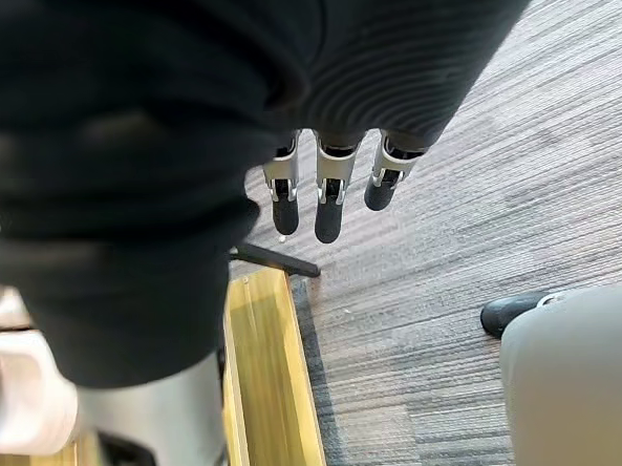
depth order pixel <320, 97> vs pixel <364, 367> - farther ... pixel <364, 367>
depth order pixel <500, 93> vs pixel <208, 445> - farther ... pixel <500, 93>
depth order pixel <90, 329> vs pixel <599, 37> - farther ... pixel <599, 37>
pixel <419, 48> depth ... 2.1 inches
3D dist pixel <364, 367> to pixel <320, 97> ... 23.0 inches
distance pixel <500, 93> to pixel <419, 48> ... 24.5 inches
